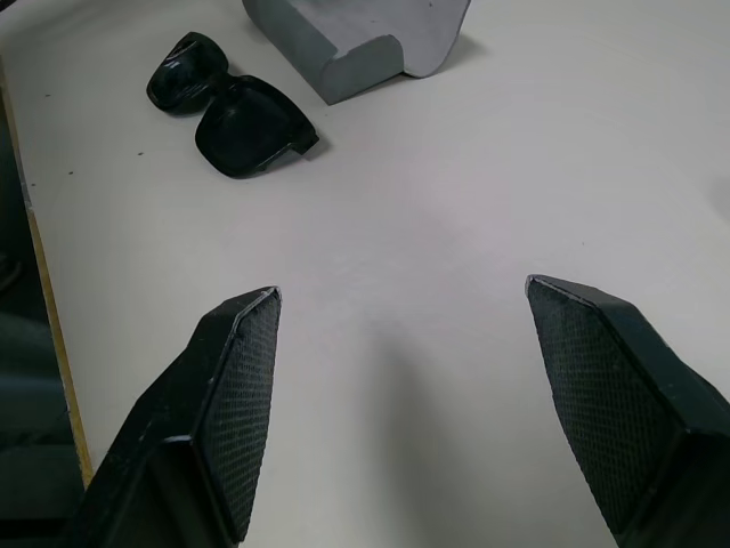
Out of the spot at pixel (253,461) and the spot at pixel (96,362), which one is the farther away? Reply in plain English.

Looking at the spot at pixel (253,461) and the spot at pixel (96,362), the one further back is the spot at pixel (96,362).

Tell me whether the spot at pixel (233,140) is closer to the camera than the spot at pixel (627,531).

No.

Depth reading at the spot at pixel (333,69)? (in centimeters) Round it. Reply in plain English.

Looking through the camera, the spot at pixel (333,69) is about 26 centimetres away.

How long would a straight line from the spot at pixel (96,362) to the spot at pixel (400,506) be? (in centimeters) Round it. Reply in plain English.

The distance separating the spot at pixel (96,362) and the spot at pixel (400,506) is roughly 13 centimetres.

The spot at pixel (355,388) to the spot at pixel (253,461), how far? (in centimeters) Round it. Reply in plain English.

distance from the spot at pixel (355,388) to the spot at pixel (253,461) is roughly 9 centimetres

